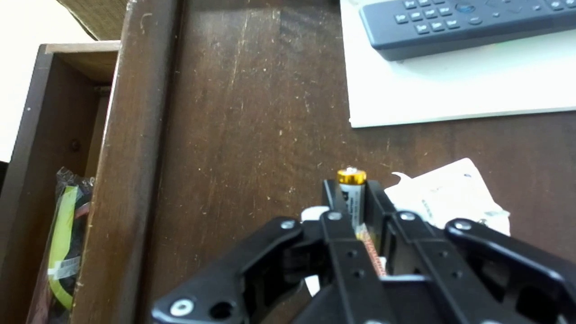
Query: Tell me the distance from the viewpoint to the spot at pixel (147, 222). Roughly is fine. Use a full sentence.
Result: The camera is separated from the spot at pixel (147, 222) by 24 cm.
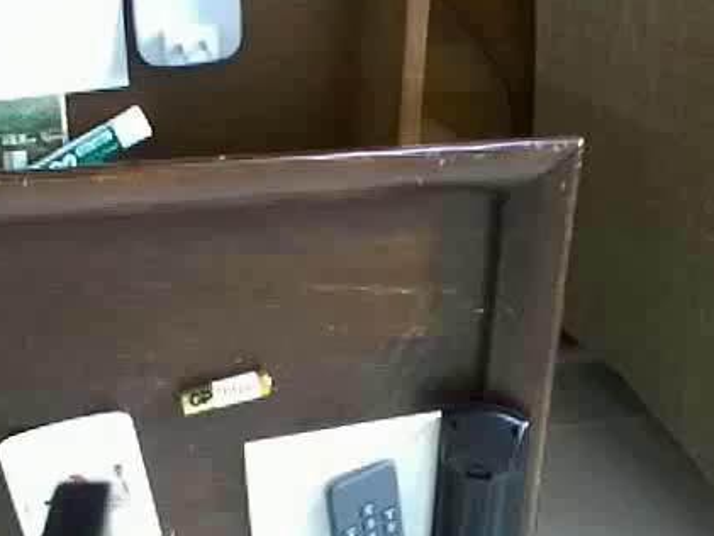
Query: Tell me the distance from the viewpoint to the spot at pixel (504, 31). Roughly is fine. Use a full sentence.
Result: The camera is separated from the spot at pixel (504, 31) by 133 cm.
